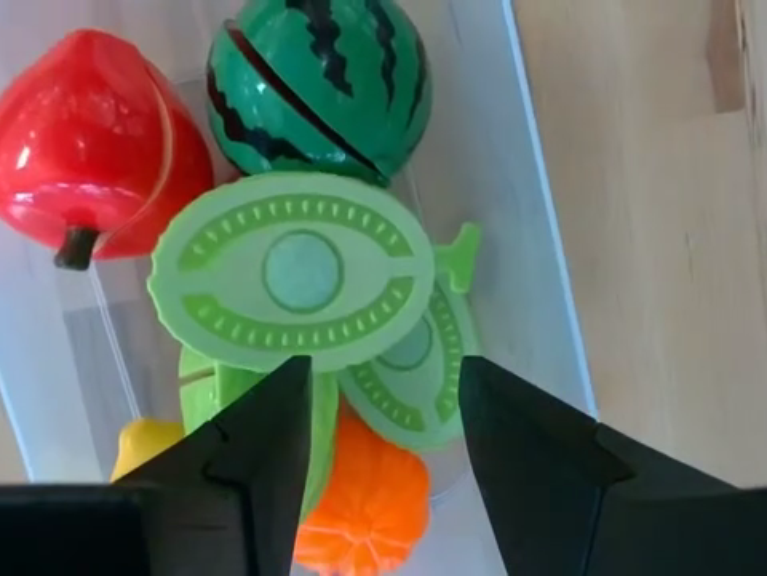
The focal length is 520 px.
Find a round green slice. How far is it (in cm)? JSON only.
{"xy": [294, 280], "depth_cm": 12.4}
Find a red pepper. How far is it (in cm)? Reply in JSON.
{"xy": [90, 144], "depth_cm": 13.1}
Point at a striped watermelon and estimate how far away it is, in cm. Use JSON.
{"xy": [318, 80], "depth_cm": 12.6}
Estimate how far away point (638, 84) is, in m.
0.191
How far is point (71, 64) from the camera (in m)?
0.133
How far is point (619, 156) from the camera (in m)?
0.193
